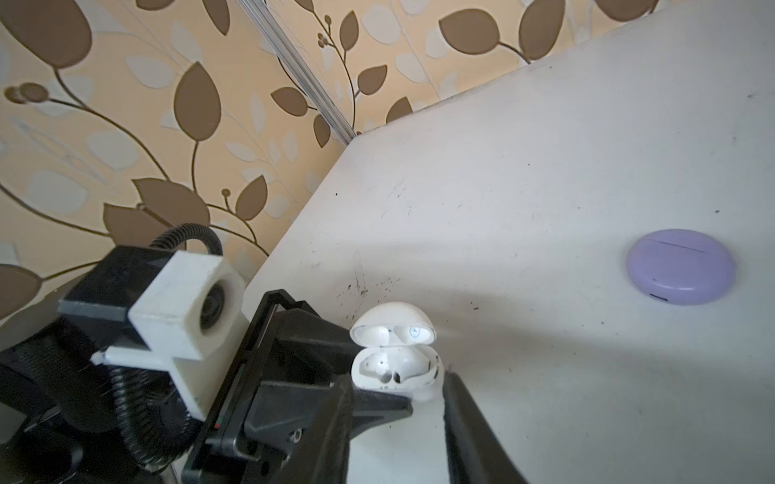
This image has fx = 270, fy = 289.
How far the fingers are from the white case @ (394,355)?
About 4.3 cm
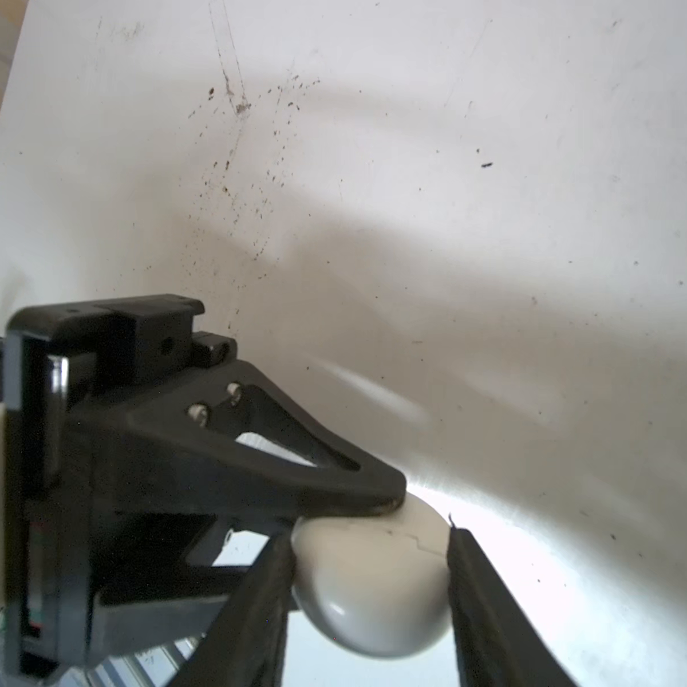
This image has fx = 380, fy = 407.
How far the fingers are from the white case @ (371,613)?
About 1.1 cm
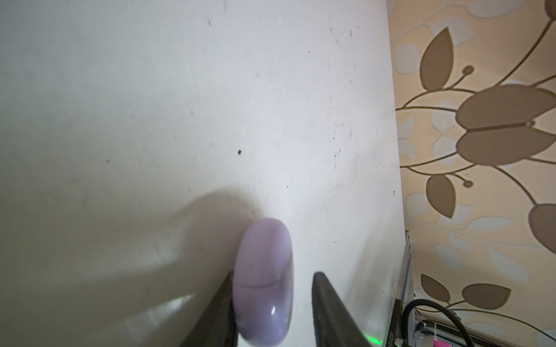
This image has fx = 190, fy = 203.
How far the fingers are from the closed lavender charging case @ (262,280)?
About 2.4 cm
